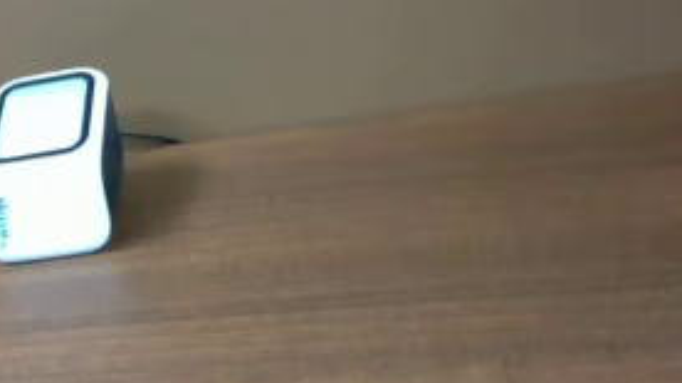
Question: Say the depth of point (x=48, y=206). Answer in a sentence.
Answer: The depth is 47.7 cm.

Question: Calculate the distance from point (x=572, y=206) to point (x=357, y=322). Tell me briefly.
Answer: 15.2 cm

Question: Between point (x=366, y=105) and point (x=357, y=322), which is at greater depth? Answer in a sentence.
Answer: Point (x=366, y=105), it's more distant.

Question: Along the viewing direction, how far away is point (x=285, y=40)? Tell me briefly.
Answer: 59.7 cm or so.

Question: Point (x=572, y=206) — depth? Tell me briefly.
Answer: 48.6 cm.

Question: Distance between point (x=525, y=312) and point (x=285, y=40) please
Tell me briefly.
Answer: Looks like 28.5 cm.

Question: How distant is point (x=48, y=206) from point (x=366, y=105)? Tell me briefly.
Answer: Around 26.1 cm, point to point.

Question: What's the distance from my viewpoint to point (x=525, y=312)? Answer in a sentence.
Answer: I'd say 40.7 cm.

